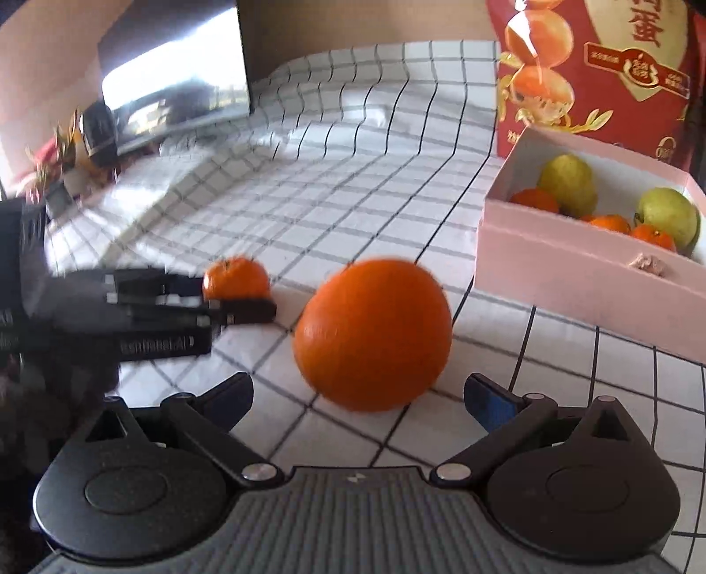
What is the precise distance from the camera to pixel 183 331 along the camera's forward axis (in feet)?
0.477

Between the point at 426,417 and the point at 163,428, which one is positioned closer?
the point at 163,428

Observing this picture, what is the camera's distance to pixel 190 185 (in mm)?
447

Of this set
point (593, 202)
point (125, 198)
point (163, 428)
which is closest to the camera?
point (163, 428)

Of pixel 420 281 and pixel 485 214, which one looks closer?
pixel 420 281

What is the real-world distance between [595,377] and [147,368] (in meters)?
0.306

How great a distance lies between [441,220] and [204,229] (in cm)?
27.4

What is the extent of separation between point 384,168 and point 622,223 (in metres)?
0.296

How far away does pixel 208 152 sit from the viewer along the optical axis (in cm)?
48.9

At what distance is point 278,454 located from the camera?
155 mm

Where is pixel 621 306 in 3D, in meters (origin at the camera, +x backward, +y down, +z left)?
(-0.153, 0.006, -0.162)

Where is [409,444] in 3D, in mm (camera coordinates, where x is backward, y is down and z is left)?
(-149, 73, -26)

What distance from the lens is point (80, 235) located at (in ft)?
1.683

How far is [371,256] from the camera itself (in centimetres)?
26.7

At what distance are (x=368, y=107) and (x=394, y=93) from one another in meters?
0.046

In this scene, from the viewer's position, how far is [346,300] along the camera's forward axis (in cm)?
13.3

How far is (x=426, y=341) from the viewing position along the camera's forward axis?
13.2 centimetres

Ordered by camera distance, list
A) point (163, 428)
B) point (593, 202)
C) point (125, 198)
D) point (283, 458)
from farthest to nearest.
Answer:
point (125, 198) > point (593, 202) > point (283, 458) > point (163, 428)

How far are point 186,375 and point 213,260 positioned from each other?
0.141 meters

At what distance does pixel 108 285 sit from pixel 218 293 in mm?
80

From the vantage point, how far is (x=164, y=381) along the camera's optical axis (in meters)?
0.202

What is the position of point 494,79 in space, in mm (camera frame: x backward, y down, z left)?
(-358, -304, -194)

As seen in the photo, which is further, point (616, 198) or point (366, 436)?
point (616, 198)
